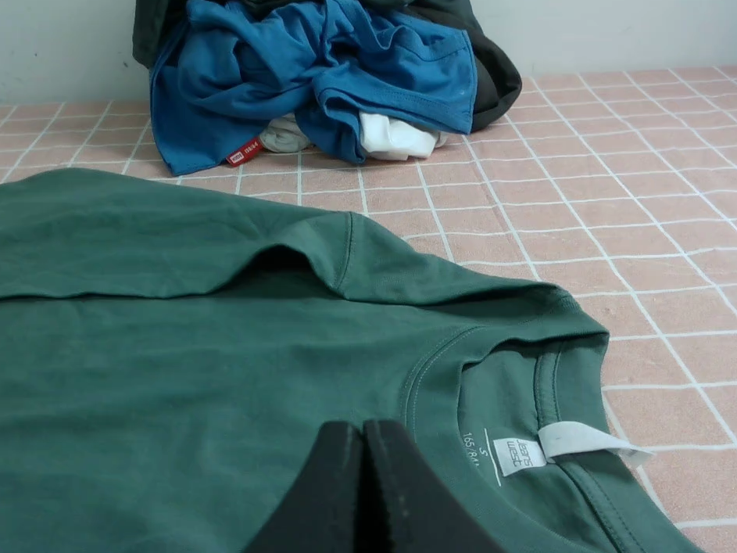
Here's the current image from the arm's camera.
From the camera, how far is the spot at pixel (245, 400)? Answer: 348 millimetres
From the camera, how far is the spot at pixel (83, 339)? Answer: 392 millimetres
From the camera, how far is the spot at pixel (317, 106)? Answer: 569 millimetres
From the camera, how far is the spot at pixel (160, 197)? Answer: 499 millimetres
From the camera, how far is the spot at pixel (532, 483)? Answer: 302 millimetres
